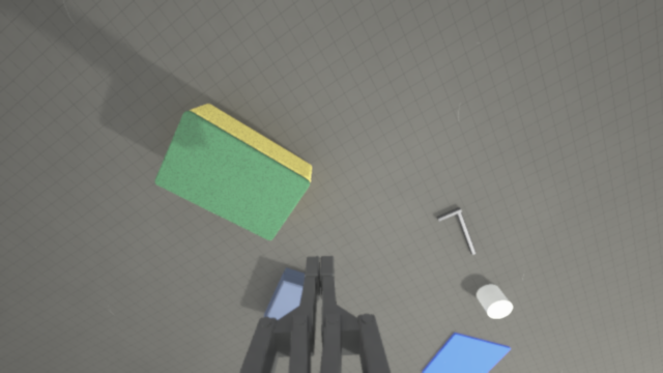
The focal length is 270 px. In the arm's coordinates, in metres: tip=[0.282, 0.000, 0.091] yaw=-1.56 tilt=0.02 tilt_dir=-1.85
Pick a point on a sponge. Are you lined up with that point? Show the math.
Sponge: pixel (233, 171)
Going straight down, the gripper lands at: (322, 191)
Error right in the picture ≈ -0.065 m
Error up in the picture ≈ 0.041 m
Picture right, in the arm's axes = (cos(yaw), sin(yaw)) = (cos(-1.56), sin(-1.56)) = (0.011, -1.000)
Picture up, in the arm's axes = (-sin(yaw), cos(yaw)) = (1.000, 0.011)
Move = error right × picture right + error up × picture up = -0.065 × (0.011, -1.000) + 0.041 × (1.000, 0.011) = (0.040, 0.065) m
Goal = tip + move = (0.282, 0.000) + (0.040, 0.065) = (0.322, 0.065) m
Length of the move = √(0.040² + 0.065²) = 0.076 m
Lined up (within 0.02 m)? 0.076 ≥ 0.02, so no
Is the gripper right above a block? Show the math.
Block: pixel (286, 294)
Going straight down, the gripper lands at: (322, 191)
Error right in the picture ≈ -0.043 m
Error up in the picture ≈ -0.108 m
Picture right, in the arm's axes = (cos(yaw), sin(yaw)) = (cos(-1.56), sin(-1.56)) = (0.011, -1.000)
Picture up, in the arm's axes = (-sin(yaw), cos(yaw)) = (1.000, 0.011)
Move = error right × picture right + error up × picture up = -0.043 × (0.011, -1.000) + (-0.108) × (1.000, 0.011) = (-0.108, 0.042) m
Goal = tip + move = (0.282, 0.000) + (-0.108, 0.042) = (0.174, 0.042) m
Length of the move = √((-0.108)² + 0.042²) = 0.116 m
Lined up (within 0.02 m)? 0.116 ≥ 0.02, so no
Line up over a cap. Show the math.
Cap: pixel (493, 302)
Going straight down, the gripper lands at: (322, 191)
Error right in the picture ≈ 0.182 m
Error up in the picture ≈ -0.132 m
Picture right, in the arm's axes = (cos(yaw), sin(yaw)) = (cos(-1.56), sin(-1.56)) = (0.011, -1.000)
Picture up, in the arm's axes = (-sin(yaw), cos(yaw)) = (1.000, 0.011)
Move = error right × picture right + error up × picture up = 0.182 × (0.011, -1.000) + (-0.132) × (1.000, 0.011) = (-0.130, -0.183) m
Goal = tip + move = (0.282, 0.000) + (-0.130, -0.183) = (0.152, -0.183) m
Length of the move = √((-0.130)² + (-0.183)²) = 0.224 m
Lined up before the move (within 0.02 m)? 0.224 ≥ 0.02, so no
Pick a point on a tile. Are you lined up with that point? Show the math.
Tile: pixel (466, 355)
Going straight down, the gripper lands at: (322, 191)
Error right in the picture ≈ 0.183 m
Error up in the picture ≈ -0.254 m
Picture right, in the arm's axes = (cos(yaw), sin(yaw)) = (cos(-1.56), sin(-1.56)) = (0.011, -1.000)
Picture up, in the arm's axes = (-sin(yaw), cos(yaw)) = (1.000, 0.011)
Move = error right × picture right + error up × picture up = 0.183 × (0.011, -1.000) + (-0.254) × (1.000, 0.011) = (-0.252, -0.186) m
Goal = tip + move = (0.282, 0.000) + (-0.252, -0.186) = (0.030, -0.186) m
Length of the move = √((-0.252)² + (-0.186)²) = 0.313 m
Lined up (within 0.02 m)? 0.313 ≥ 0.02, so no
